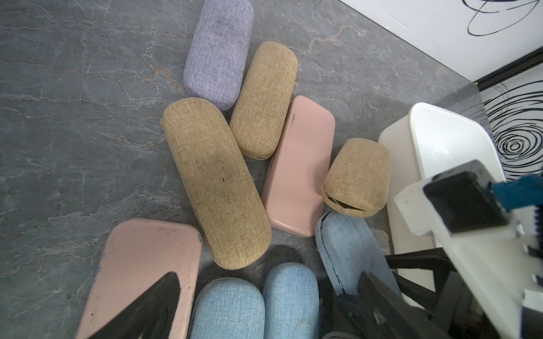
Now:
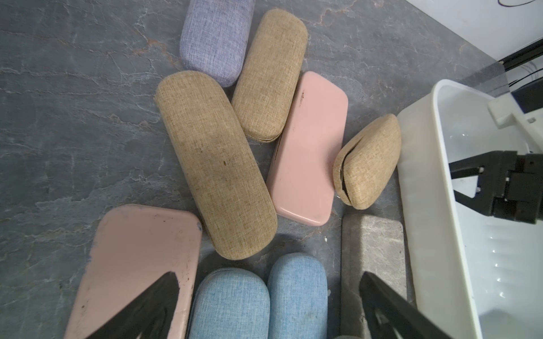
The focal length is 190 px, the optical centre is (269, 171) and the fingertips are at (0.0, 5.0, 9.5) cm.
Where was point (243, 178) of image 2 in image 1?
[240, 193]
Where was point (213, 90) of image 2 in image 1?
[213, 114]
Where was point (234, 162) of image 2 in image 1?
[232, 179]
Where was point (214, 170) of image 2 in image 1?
[214, 186]
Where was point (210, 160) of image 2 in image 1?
[210, 177]
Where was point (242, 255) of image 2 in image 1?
[239, 265]
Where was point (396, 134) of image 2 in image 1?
[379, 152]
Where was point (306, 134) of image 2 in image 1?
[297, 152]
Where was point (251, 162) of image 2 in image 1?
[248, 178]
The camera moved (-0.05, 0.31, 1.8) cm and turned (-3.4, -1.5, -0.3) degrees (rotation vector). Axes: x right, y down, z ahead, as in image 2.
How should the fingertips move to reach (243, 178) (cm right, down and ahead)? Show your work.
Match in image 1: (240, 193)
Lens distortion: small
Without the rotation = (240, 193) rotated by (3.4, 1.5, 0.3) degrees = (245, 181)
Disparity in y = 181 - 178 = 3 px, too small to triangulate
Depth by eye ≈ 16.1 cm
Right of the camera = (x - centre x) × depth / focal length = (243 - 269) × 16.1 / 190 = -2.2 cm
Down from the camera = (y - centre y) × depth / focal length = (178 - 171) × 16.1 / 190 = 0.6 cm
From the fingertips = (right, down, depth) - fingertips = (-2.2, 0.6, 16.1) - (0.0, 5.0, 9.5) = (-2.2, -4.4, 6.6) cm
Would closing now pinch that exact spot? no
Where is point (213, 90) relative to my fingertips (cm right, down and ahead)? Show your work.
Match in image 1: (213, 114)
Lens distortion: small, but non-square pixels can throw off triangulation
Depth by eye ≈ 16.7 cm
Right of the camera ≈ -5.0 cm
Down from the camera ≈ -6.7 cm
From the fingertips = (right, down, depth) - fingertips = (-5.0, -6.7, 16.7) - (0.0, 5.0, 9.5) = (-5.0, -11.7, 7.2) cm
Would closing now pinch that exact spot? no
